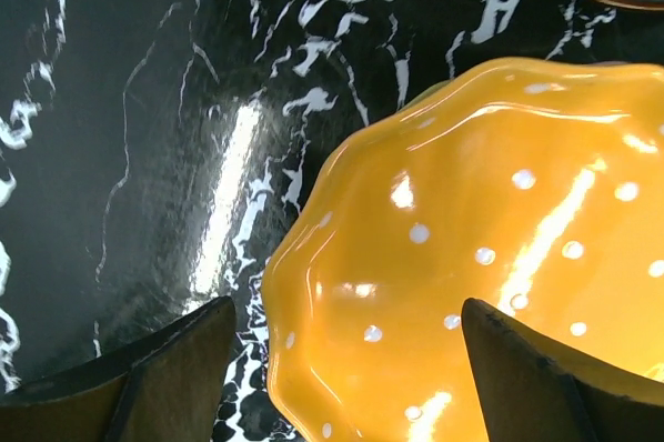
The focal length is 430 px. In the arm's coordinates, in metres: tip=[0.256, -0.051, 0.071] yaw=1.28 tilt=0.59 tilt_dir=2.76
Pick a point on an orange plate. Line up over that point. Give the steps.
Orange plate: at (541, 190)
Where the gripper would land: (349, 293)
Error right in the image: about 0.068 m
Error up in the image: about 0.040 m
Image right, in the arm's axes = (cos(yaw), sin(yaw)) = (cos(1.28), sin(1.28)) = (0.287, 0.958)
Image up, in the arm's axes = (-sin(yaw), cos(yaw)) = (-0.958, 0.287)
Move = error right * image right + error up * image up = 0.068 * (0.287, 0.958) + 0.040 * (-0.958, 0.287) = (-0.019, 0.077) m
Goal = tip + move = (0.256, -0.051) + (-0.019, 0.077) = (0.237, 0.026) m
Length of the move = sqrt((-0.019)^2 + 0.077^2) = 0.079 m
Already lined up (within 0.02 m)? 0.079 >= 0.02, so no
